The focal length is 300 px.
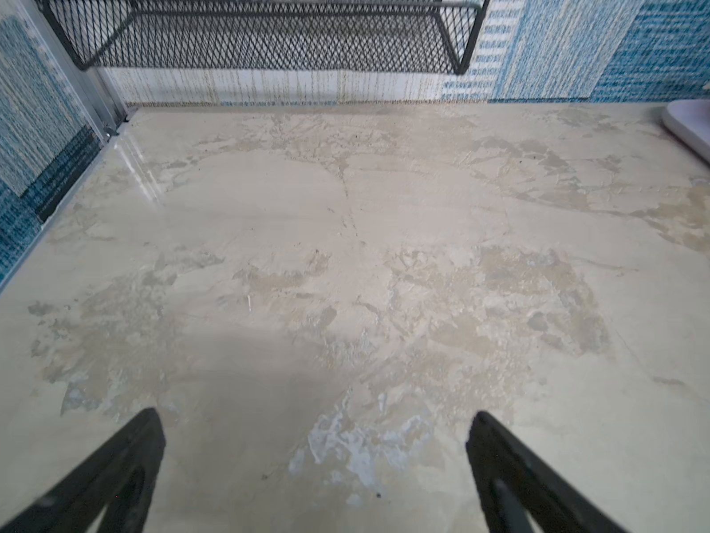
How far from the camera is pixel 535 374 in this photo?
0.632ft

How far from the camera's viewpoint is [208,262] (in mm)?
221

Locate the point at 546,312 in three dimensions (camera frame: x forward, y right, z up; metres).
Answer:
(0.218, 0.128, -0.028)

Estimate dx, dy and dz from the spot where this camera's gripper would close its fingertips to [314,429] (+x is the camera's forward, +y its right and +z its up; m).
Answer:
(0.069, -0.012, -0.035)

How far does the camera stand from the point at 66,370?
168 millimetres

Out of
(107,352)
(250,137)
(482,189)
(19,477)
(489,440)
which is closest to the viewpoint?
(489,440)

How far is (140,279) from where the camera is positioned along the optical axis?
0.21m

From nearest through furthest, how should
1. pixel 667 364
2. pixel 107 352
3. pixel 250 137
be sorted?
pixel 107 352 → pixel 667 364 → pixel 250 137

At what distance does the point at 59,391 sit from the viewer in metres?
0.16

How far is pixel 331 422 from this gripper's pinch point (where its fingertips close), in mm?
79

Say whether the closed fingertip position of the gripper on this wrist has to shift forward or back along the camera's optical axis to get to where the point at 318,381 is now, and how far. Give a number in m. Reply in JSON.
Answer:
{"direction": "forward", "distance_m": 0.084}

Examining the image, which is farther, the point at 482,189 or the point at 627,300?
the point at 482,189

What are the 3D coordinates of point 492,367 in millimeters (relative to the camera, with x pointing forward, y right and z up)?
(193, 82, -57)

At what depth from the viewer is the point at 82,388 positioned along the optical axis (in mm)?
163

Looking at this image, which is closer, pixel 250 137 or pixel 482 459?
pixel 482 459

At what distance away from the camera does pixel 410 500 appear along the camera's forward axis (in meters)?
0.15

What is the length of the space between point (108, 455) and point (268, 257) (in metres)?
0.17

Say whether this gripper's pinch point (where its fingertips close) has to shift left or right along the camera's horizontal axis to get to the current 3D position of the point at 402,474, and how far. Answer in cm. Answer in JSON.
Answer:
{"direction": "right", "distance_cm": 3.4}

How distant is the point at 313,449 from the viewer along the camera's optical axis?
0.522ft

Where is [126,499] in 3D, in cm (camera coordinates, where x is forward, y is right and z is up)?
(7.5, -6.1, -5.8)

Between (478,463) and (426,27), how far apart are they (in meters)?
0.34

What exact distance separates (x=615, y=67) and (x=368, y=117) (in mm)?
318

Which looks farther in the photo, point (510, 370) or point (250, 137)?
point (250, 137)

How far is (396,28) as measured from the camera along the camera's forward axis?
30.7 centimetres

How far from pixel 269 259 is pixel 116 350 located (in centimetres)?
11.3

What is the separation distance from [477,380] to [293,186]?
0.680ft

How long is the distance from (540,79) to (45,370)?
563 mm
